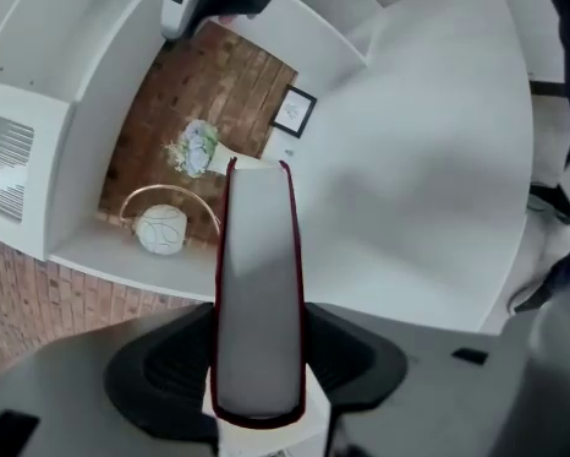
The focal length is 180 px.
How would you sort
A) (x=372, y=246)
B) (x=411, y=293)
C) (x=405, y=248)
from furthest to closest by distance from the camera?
1. (x=372, y=246)
2. (x=405, y=248)
3. (x=411, y=293)

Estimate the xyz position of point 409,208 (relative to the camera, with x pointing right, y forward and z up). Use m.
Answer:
(0.201, 0.276, 0.028)

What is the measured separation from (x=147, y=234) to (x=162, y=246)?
0.045 metres

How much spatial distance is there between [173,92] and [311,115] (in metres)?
0.452

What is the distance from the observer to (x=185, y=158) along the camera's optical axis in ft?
1.168

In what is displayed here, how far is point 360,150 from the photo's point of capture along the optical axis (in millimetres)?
373

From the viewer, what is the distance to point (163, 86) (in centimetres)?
39.7

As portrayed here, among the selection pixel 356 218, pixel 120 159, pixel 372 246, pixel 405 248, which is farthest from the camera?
pixel 120 159

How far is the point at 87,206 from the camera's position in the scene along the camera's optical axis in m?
0.315

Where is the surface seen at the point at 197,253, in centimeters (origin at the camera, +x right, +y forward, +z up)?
(-26.9, 53.2, -8.0)

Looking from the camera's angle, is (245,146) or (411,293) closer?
(411,293)

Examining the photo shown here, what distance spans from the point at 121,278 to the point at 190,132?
37.0 centimetres

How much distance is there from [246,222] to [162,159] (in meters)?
0.570

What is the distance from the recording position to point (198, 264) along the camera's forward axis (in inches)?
19.01

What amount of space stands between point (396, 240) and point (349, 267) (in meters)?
0.098

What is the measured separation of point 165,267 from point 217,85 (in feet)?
1.907

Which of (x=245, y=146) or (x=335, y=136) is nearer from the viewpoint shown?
(x=335, y=136)

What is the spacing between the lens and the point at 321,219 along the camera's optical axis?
1.375ft

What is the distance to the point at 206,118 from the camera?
0.502 m

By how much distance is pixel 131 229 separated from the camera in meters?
0.440

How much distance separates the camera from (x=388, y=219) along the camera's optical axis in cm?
30.1

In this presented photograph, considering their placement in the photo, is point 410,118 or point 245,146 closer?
point 410,118

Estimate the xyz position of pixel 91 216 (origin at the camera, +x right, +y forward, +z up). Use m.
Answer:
(-0.539, 0.353, 0.023)
